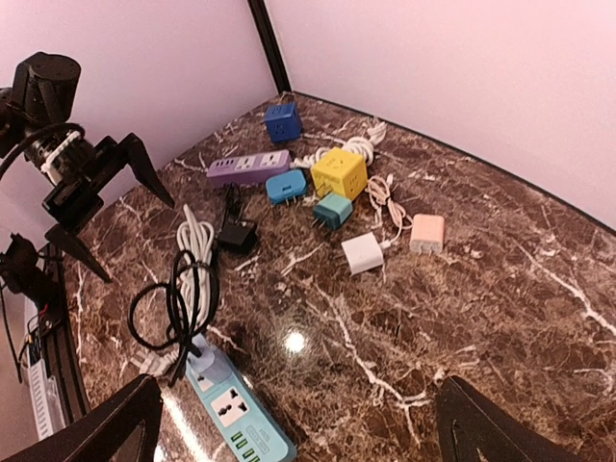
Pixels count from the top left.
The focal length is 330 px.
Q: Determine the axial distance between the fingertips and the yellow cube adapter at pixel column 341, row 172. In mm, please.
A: 384
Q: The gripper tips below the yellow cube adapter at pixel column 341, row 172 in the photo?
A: yes
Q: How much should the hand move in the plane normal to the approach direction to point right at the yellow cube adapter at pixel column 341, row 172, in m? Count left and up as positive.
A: -0.057, -0.034
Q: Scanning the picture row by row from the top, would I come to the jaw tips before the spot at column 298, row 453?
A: yes
